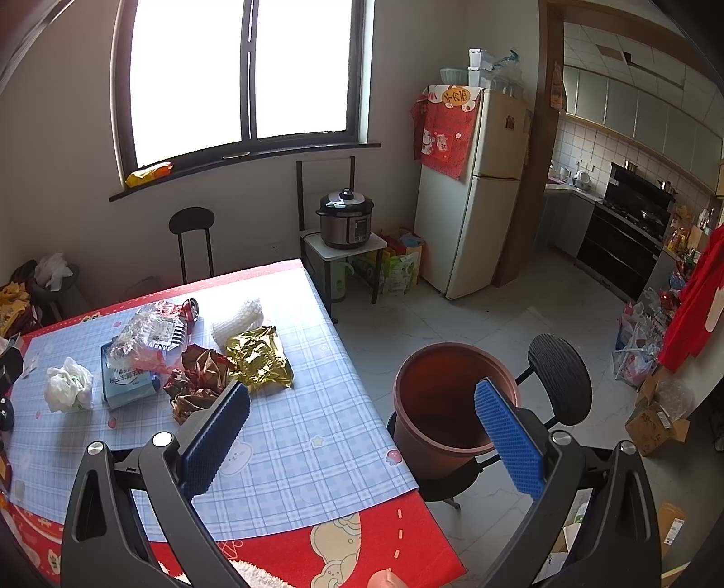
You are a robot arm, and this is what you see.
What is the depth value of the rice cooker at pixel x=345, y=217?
Measured from the camera, the rice cooker at pixel x=345, y=217 is 131 cm away.
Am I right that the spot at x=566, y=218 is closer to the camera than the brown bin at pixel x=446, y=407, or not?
No
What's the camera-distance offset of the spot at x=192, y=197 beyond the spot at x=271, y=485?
The additional distance from the camera to the spot at x=192, y=197, beyond the spot at x=271, y=485, is 85 cm.
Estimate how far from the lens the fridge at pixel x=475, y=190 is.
The photo places the fridge at pixel x=475, y=190 at a depth of 133 cm.
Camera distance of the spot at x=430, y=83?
The camera sees the spot at x=430, y=83 at a depth of 136 cm.
